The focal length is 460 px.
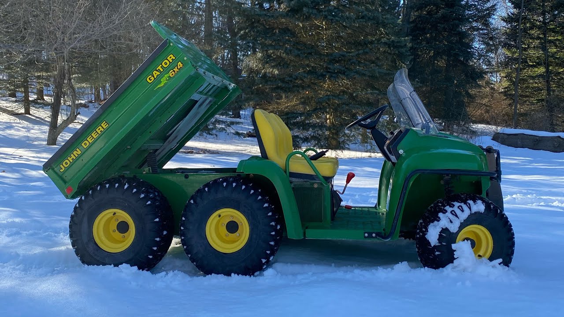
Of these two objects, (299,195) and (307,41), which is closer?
(299,195)

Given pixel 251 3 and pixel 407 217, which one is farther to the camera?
pixel 251 3

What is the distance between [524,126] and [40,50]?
2307 cm

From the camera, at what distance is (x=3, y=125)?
794 inches

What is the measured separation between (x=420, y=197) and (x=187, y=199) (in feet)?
7.70

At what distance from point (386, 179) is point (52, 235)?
384 centimetres

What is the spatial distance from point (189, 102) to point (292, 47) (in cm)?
1187

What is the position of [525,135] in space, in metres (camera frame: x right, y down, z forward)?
(9.84, -0.92, 18.41)

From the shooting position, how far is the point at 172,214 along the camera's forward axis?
4441 mm

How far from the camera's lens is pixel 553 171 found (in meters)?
12.4

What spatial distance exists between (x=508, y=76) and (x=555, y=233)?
80.6ft

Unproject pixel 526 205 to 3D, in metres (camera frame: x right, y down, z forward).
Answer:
(3.84, 0.74, 7.17)

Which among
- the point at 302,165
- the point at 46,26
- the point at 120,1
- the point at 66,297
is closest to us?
the point at 66,297

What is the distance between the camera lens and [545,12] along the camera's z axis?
2527cm

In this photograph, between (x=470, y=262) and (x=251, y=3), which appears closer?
(x=470, y=262)

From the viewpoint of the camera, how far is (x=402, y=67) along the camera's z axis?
1816cm

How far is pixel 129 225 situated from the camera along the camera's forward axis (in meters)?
4.22

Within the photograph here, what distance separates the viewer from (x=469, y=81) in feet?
77.6

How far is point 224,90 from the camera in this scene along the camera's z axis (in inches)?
191

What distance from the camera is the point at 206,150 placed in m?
16.9

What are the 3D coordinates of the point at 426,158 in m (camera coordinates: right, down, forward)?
(1.22, 0.00, 3.86)

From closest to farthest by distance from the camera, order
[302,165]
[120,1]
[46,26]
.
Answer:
1. [302,165]
2. [46,26]
3. [120,1]

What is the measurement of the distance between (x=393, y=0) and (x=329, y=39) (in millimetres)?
10600
